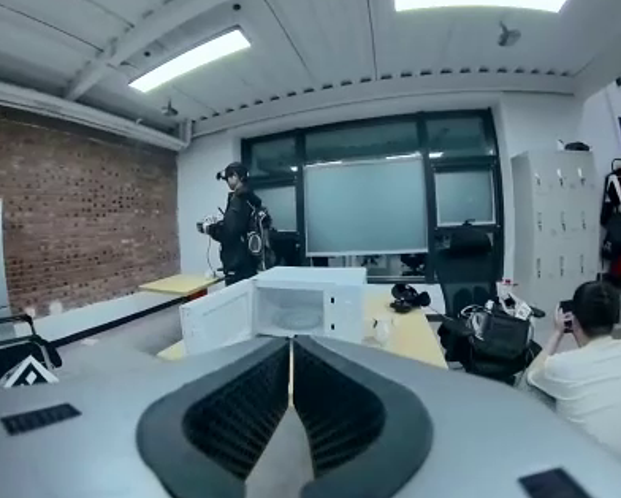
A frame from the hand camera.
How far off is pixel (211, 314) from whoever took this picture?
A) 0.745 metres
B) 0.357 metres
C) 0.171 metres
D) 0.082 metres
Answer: A)
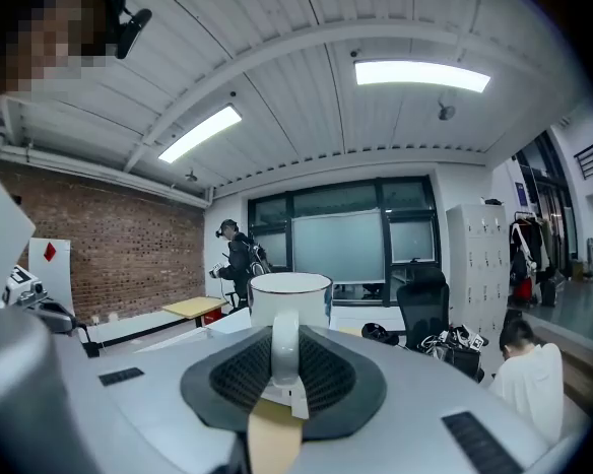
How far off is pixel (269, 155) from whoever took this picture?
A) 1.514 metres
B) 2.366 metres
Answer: B)
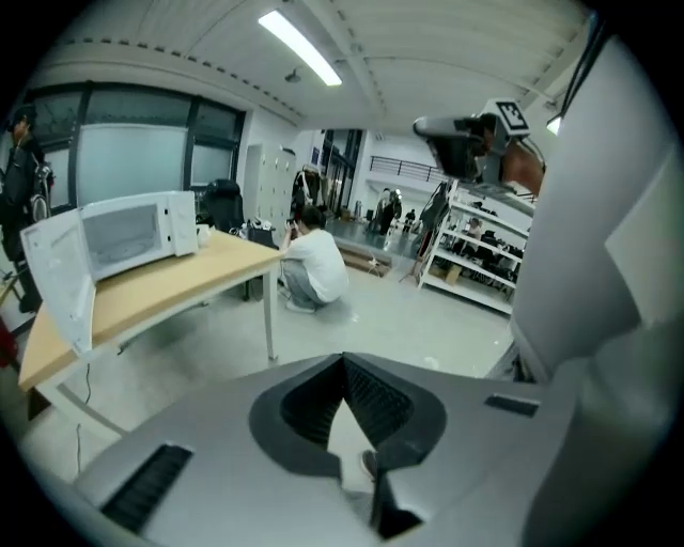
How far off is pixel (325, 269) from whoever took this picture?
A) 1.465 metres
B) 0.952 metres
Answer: A)
